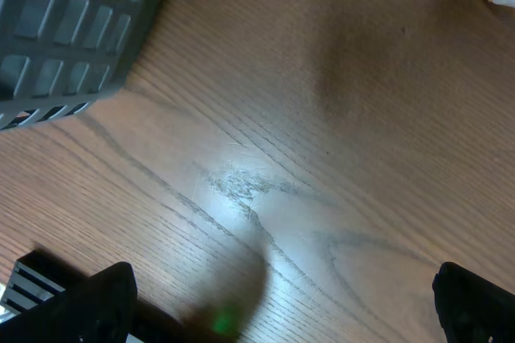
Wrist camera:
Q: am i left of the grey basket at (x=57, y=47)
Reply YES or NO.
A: NO
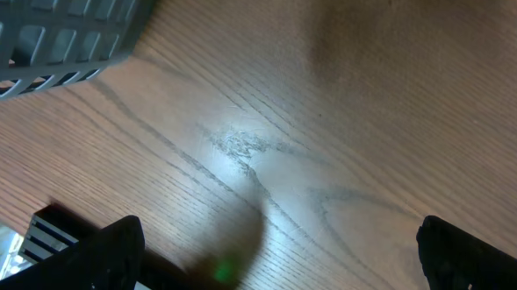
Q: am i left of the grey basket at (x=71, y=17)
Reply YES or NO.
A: NO
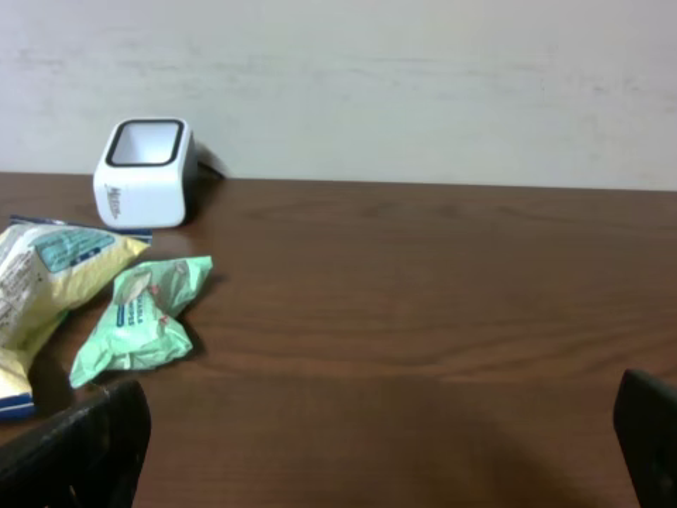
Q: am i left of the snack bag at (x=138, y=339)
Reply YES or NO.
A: NO
